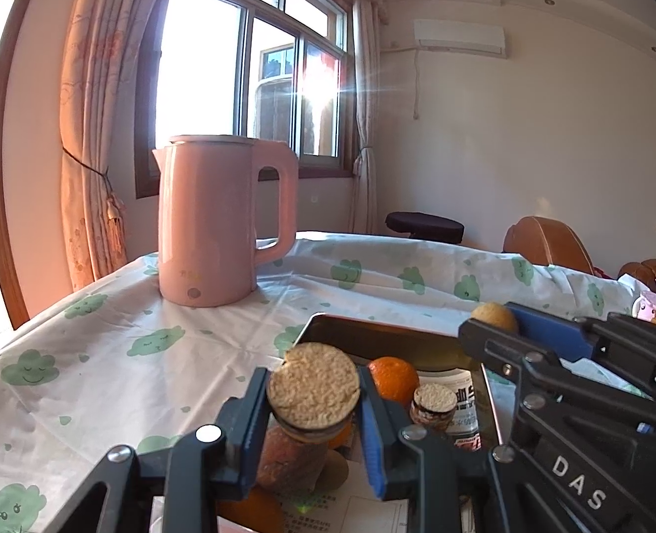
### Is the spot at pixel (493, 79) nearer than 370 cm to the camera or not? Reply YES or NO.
YES

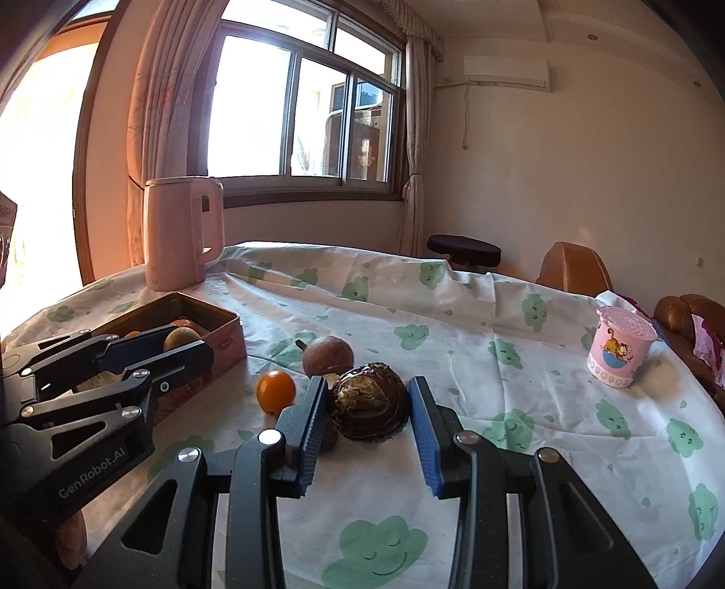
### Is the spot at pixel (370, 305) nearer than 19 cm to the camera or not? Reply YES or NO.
NO

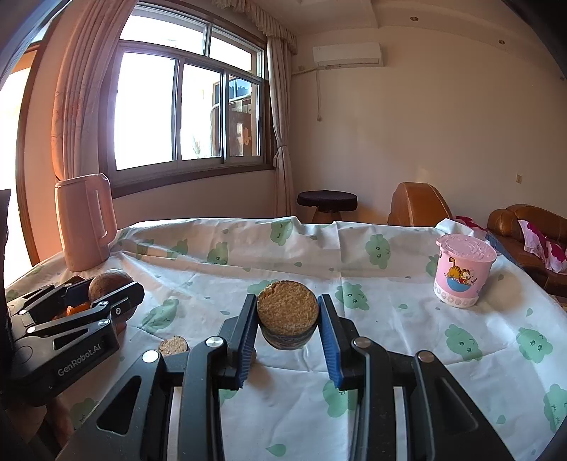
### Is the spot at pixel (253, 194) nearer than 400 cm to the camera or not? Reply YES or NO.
YES

